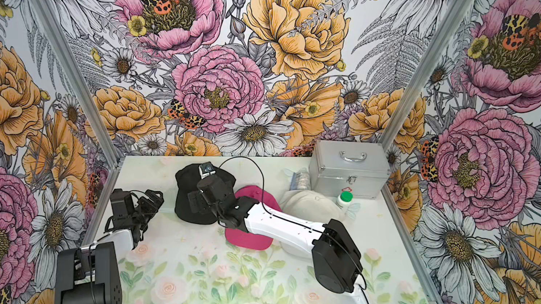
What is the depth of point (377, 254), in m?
0.95
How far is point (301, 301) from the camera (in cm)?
84.6
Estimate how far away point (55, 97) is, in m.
0.88
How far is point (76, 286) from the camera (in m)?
0.47
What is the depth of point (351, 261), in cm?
56.6
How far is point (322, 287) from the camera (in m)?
0.58
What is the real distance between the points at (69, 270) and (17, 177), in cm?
40.1
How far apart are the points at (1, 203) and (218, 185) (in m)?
0.53
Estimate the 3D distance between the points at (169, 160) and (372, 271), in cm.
90.6
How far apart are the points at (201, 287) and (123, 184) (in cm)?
56.3
